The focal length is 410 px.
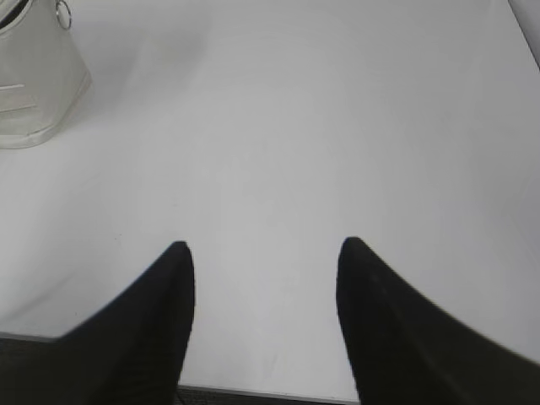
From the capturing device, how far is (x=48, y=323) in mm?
318

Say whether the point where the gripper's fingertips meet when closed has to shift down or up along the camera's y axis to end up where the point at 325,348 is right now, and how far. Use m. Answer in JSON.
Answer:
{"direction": "down", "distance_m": 0.091}

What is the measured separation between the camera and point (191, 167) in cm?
40.6

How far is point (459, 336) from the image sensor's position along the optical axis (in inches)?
2.88

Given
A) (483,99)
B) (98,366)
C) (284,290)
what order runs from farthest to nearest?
(483,99) > (284,290) > (98,366)

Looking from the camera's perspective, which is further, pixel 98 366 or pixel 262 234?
pixel 262 234

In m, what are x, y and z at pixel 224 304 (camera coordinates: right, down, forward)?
(-0.037, 0.091, 0.323)

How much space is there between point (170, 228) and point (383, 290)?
0.299 m

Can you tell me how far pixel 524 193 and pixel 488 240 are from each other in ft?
0.216

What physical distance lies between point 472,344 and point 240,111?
1.309 feet

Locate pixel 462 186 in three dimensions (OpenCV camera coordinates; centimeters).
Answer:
(17.5, -0.1, 38.2)

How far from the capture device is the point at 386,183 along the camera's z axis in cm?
38.5

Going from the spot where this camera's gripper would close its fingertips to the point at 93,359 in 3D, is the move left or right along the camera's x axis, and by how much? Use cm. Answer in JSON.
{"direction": "left", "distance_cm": 2.7}

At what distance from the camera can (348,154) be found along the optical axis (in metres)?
0.407

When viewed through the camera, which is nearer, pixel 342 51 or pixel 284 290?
pixel 284 290

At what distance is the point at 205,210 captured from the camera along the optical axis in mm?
375

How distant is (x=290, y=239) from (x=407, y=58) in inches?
11.05

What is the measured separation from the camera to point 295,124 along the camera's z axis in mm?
435

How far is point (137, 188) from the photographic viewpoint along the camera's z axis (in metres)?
0.393

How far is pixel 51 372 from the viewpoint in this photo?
6.3cm

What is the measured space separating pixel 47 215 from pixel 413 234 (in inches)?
12.84

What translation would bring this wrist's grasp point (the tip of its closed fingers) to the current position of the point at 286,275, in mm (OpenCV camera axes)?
(13, 46, 213)

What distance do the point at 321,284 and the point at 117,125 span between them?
0.275 meters

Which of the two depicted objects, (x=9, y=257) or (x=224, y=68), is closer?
(x=9, y=257)

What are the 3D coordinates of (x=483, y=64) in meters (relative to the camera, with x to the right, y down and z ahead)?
(0.244, -0.141, 0.481)

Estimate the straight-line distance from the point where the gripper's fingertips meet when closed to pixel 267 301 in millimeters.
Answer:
211

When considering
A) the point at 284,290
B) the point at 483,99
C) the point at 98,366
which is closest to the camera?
the point at 98,366
